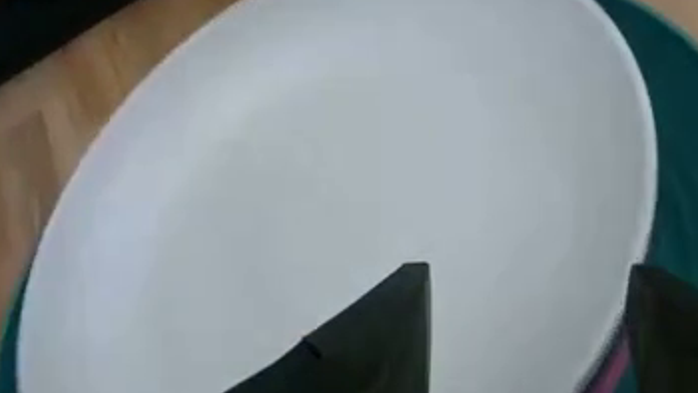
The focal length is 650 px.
- pixel (114, 140) or pixel (631, 328) farther away: Pixel (114, 140)
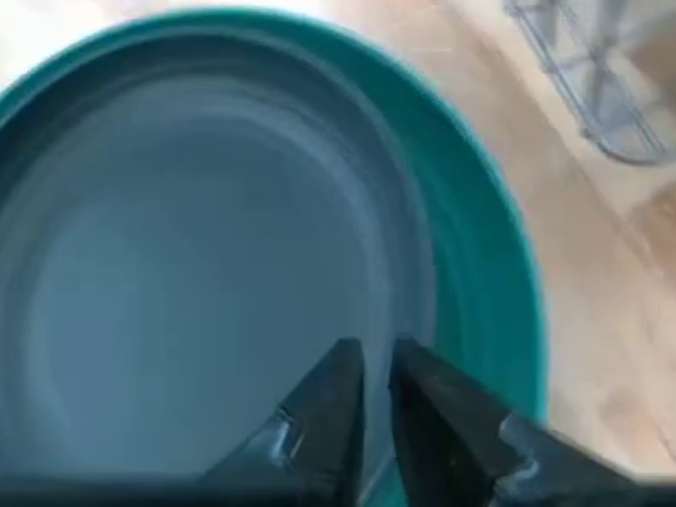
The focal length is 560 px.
- the teal-green plate at (466, 170) or pixel (457, 427) farther away: The teal-green plate at (466, 170)
